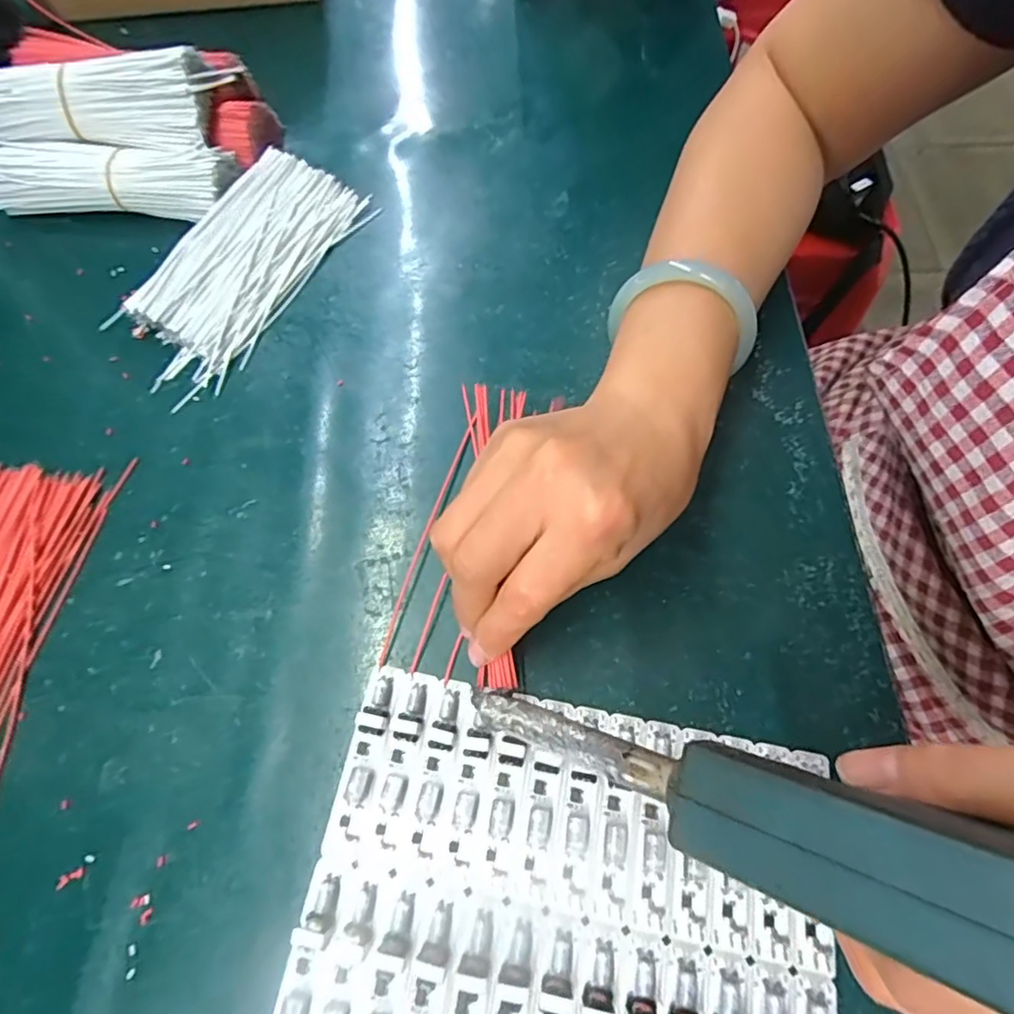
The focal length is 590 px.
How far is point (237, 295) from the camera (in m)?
0.330
